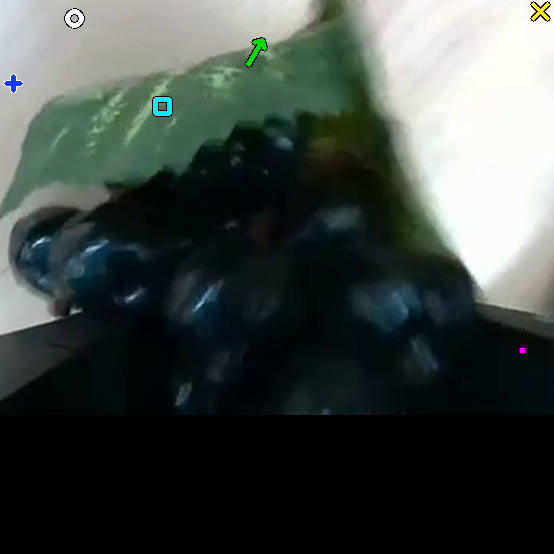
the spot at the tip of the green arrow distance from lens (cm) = 10
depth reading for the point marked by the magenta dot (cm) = 7
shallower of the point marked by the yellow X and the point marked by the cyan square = point marked by the cyan square
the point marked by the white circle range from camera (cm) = 9
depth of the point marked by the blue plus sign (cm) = 9
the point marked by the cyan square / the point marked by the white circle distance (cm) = 2
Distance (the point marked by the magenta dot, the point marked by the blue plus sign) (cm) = 9
